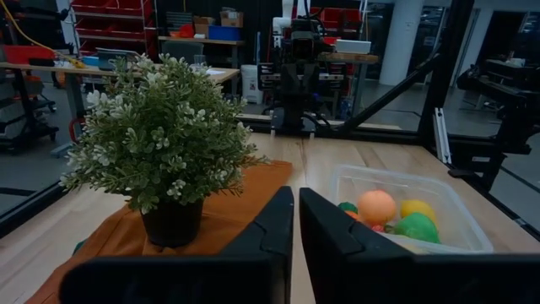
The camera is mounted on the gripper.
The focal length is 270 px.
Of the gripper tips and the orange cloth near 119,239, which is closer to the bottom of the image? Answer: the orange cloth near 119,239
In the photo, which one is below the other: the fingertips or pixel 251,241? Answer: pixel 251,241
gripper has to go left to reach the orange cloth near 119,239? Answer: yep
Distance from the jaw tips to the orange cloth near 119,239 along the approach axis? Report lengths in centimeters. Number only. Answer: 18.6
